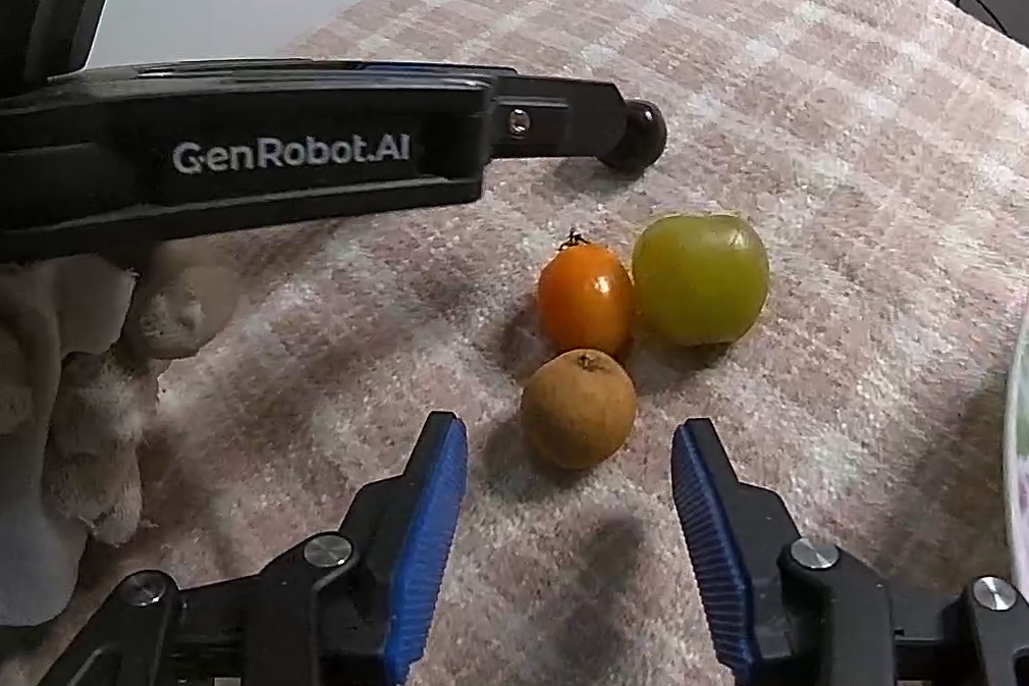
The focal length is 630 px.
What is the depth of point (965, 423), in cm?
12.7
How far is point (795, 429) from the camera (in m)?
0.136
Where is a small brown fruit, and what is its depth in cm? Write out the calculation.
Position in the image: (578, 410)
Opposite edges: (525, 436), (631, 383)
Size in the image = √((631 - 525)² + (436 - 383)²) = 119 px
True size ≈ 2.5 cm
Depth = focal length · true size / size in the image = 630 · 2.5 / 119 = 13.2 cm
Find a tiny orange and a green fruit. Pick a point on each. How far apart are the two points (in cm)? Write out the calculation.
Tiny orange: pixel (584, 295), depth ≈ 14.9 cm
Green fruit: pixel (697, 267), depth ≈ 14.1 cm
Difference across the image ≈ 2.6 cm
Depth difference = 14.9 - 14.1 = 0.8 cm
Distance = √(difference across the image² + depth difference²) = √(2.6² + 0.8²) = 2.7 cm
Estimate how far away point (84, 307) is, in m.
0.089
